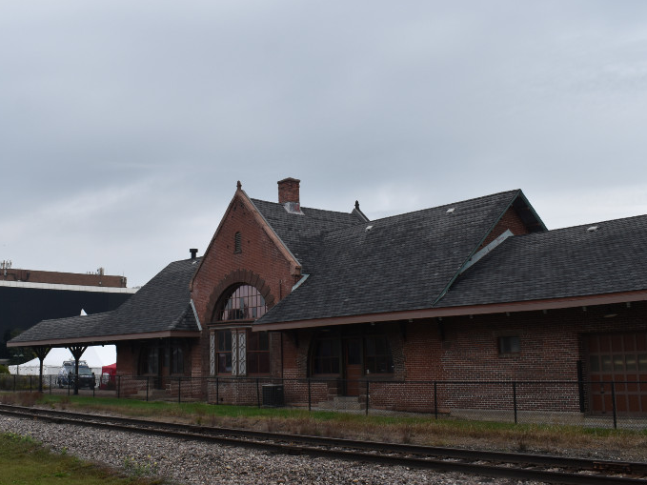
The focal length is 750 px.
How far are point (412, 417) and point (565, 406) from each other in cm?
416

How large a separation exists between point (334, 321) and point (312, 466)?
43.5ft

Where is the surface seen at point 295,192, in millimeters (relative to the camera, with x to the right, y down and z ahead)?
(-1352, -2399, 36521)

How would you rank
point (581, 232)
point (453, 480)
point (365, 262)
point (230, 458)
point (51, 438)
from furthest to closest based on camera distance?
point (365, 262) → point (581, 232) → point (51, 438) → point (230, 458) → point (453, 480)

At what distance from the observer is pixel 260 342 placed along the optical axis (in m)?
31.5

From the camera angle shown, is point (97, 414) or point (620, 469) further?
point (97, 414)

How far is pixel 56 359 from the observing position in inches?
2525

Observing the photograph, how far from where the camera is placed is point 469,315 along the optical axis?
22878mm

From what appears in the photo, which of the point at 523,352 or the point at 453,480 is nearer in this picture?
the point at 453,480

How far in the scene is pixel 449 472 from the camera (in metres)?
11.9

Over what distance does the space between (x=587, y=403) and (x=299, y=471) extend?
38.0 ft

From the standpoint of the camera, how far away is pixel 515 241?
87.0ft

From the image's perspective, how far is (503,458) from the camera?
12815 mm

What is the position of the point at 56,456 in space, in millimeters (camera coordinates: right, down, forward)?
(-5178, 4164, 14485)

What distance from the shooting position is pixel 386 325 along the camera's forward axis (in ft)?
85.0

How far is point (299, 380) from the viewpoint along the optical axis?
26750 mm

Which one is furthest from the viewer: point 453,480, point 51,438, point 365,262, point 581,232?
point 365,262

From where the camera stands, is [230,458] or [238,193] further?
[238,193]

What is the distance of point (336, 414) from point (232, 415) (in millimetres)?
3227

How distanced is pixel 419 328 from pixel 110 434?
10.7 metres

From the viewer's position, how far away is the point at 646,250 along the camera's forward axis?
2152cm

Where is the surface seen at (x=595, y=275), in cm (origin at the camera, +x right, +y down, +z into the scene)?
(734, 90, 2097)

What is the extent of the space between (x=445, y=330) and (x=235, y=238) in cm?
1273
